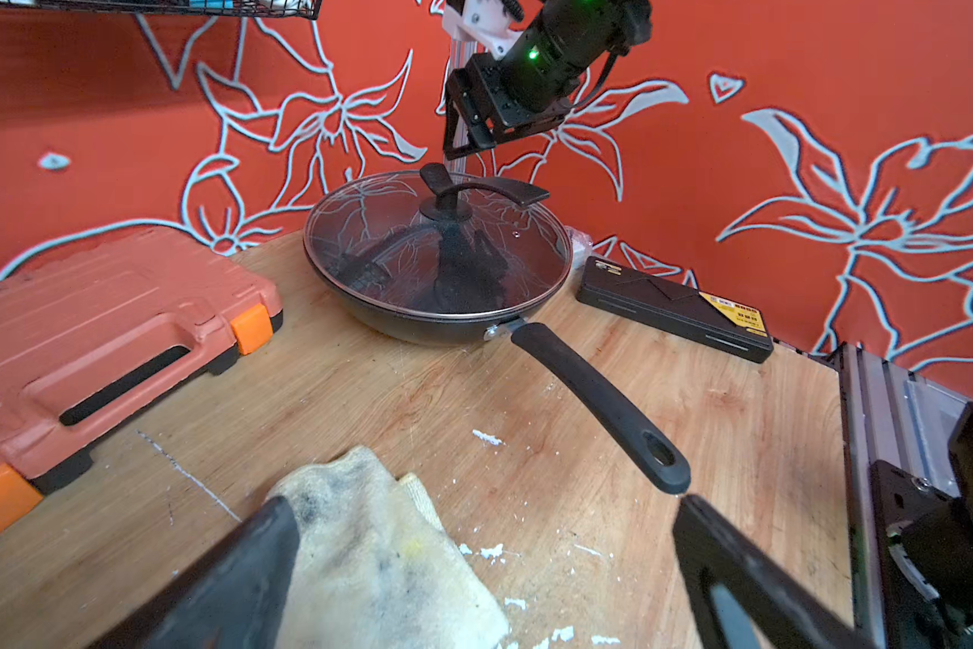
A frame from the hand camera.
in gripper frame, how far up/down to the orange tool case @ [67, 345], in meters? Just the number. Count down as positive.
0.079
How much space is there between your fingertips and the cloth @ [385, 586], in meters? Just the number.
0.188
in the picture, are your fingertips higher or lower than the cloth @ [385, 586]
higher
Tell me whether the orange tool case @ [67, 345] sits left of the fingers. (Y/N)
Y
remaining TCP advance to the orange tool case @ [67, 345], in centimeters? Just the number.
19.0
